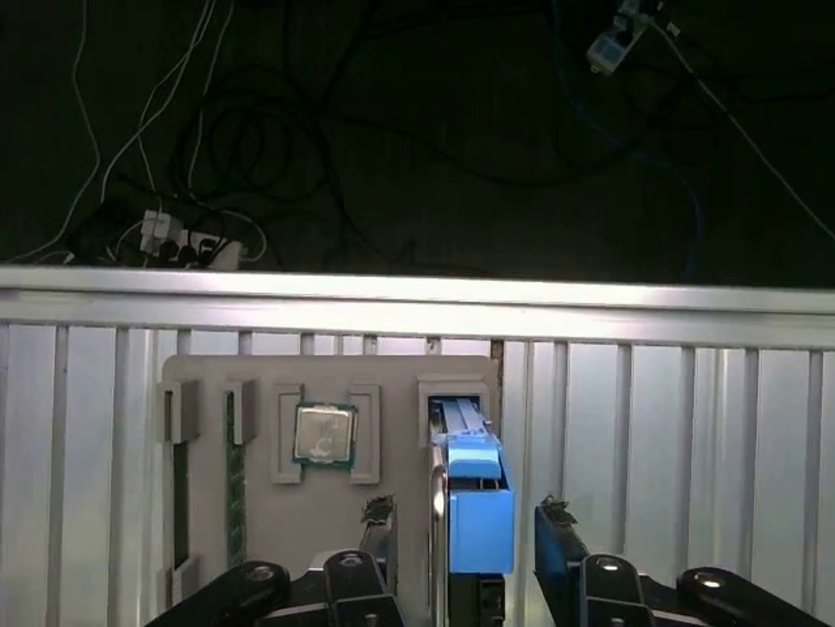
Let me know whether the processor chip at (322, 434) exceeds 1.8 centimetres in width.
A: Yes
B: No
Answer: A
How far back from the lens is the grey parts tray at (333, 391)?
A: 31 centimetres
B: 58 centimetres
C: 109 centimetres
D: 205 centimetres
Answer: A
Tell me the distance between the grey parts tray at (333, 391) and the processor chip at (322, 434).
A: 10 centimetres
B: 5 centimetres
C: 3 centimetres
D: 1 centimetre
Answer: C
Estimate how far the memory sticks at (232, 489) lies from the disk at (476, 516) in the physical scene.
A: 2 centimetres
B: 9 centimetres
C: 19 centimetres
D: 5 centimetres
Answer: C
For the disk at (476, 516) and the memory sticks at (232, 489), whose distance to the camera is larger?
A: the memory sticks
B: the disk
Answer: A
